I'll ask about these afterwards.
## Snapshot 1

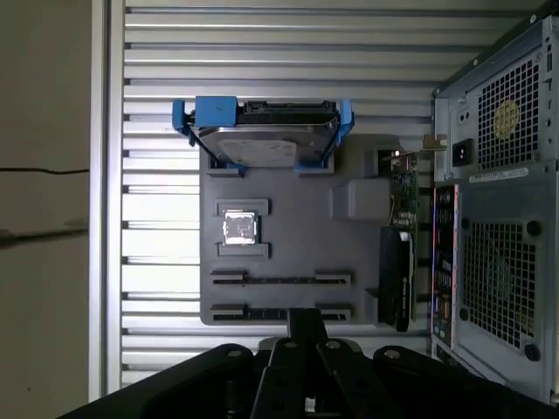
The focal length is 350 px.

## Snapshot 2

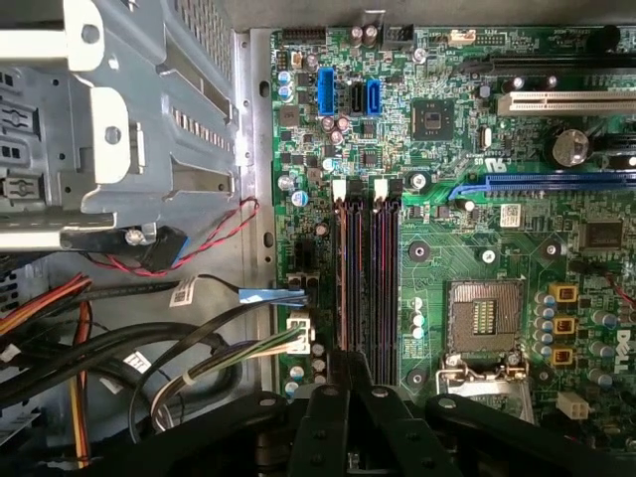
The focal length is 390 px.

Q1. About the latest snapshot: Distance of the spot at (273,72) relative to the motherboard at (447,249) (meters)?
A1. 0.136

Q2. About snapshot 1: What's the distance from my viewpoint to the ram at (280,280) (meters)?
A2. 0.369

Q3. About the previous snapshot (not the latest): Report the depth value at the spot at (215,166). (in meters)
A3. 0.344

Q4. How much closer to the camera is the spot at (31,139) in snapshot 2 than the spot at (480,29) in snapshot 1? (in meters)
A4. 0.163

